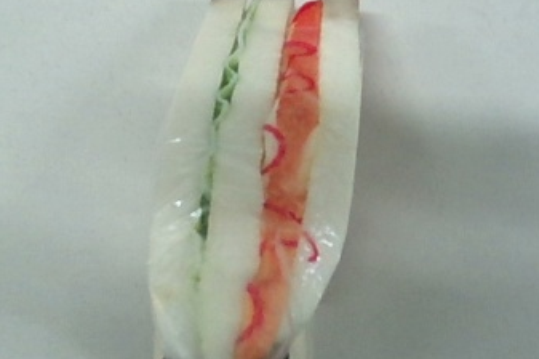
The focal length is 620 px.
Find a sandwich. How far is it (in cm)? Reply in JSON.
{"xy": [253, 215], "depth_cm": 13.6}
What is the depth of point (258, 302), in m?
0.127
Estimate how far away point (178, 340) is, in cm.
12.6
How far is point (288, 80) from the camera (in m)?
0.158
